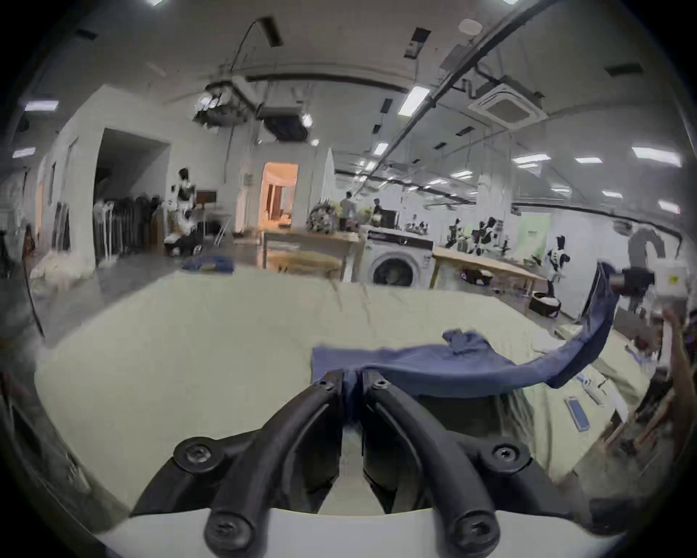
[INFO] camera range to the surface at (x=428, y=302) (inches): 39.8
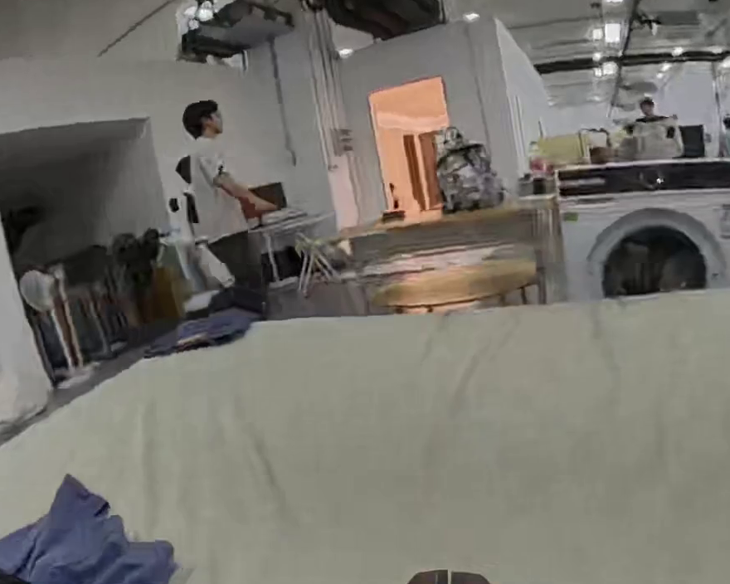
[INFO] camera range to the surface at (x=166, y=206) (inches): 201.4
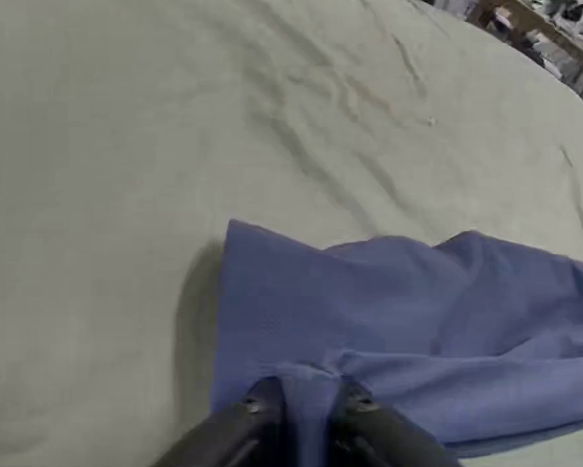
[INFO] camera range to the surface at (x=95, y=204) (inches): 6.9
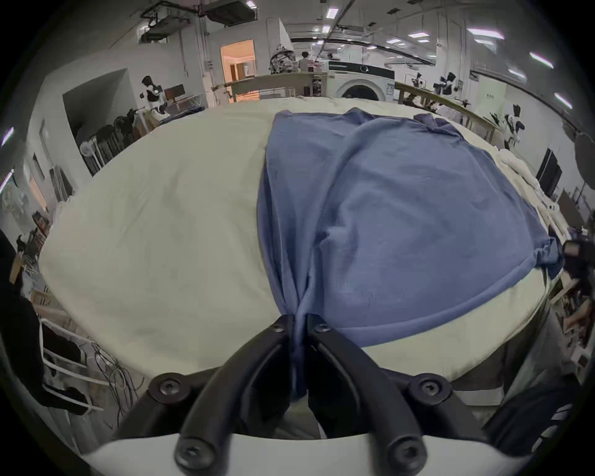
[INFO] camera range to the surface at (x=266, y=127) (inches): 12.9
